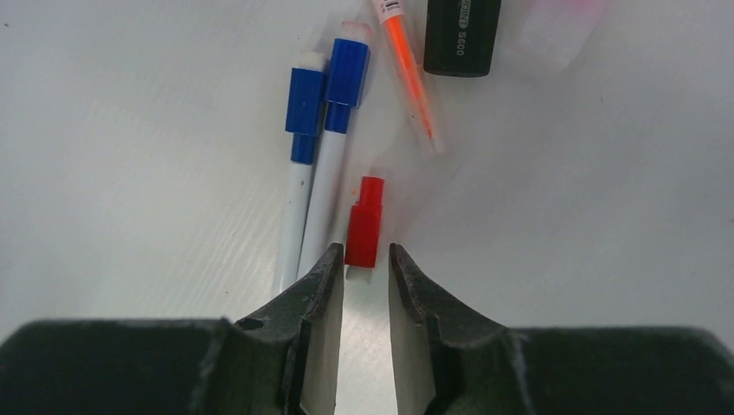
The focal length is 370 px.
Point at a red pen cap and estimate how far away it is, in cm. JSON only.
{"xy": [365, 218], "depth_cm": 14.5}
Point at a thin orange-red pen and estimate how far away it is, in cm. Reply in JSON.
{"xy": [403, 64], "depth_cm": 13.8}
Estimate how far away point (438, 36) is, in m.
0.131
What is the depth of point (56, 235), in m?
0.170
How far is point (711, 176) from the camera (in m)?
0.137
